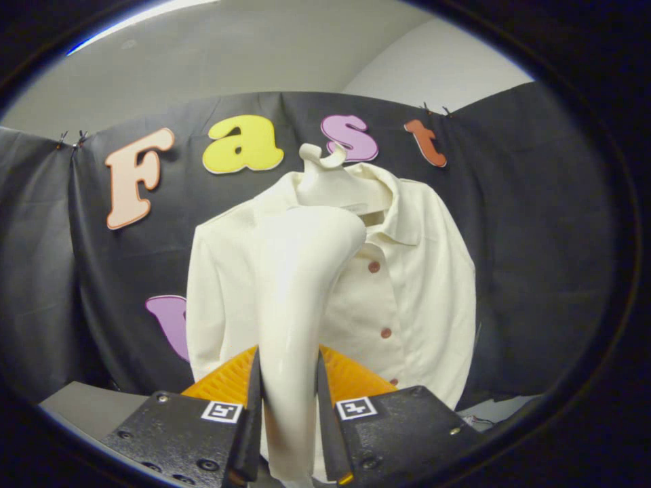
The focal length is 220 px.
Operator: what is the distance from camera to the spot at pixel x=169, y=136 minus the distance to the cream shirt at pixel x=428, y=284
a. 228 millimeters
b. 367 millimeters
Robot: a.
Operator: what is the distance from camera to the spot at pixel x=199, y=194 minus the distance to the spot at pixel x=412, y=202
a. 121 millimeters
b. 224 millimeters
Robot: b.
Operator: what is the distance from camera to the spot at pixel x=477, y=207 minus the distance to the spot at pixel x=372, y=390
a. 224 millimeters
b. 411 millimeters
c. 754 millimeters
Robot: c.
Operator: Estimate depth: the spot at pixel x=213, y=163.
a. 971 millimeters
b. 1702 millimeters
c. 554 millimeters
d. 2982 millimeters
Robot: c.
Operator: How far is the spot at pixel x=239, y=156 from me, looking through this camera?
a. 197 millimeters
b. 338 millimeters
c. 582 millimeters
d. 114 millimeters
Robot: c.
